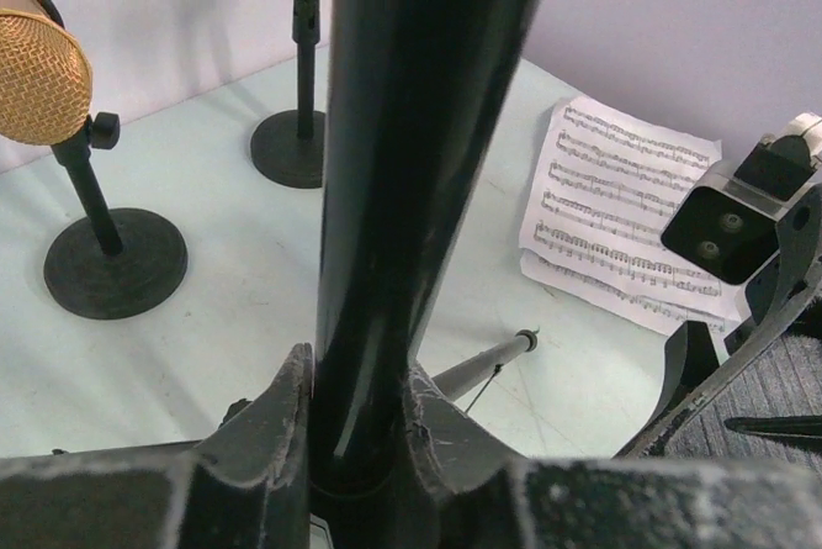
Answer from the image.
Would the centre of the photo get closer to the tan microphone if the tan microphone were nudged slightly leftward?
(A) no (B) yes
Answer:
(A)
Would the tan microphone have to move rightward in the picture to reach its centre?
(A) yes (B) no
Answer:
(A)
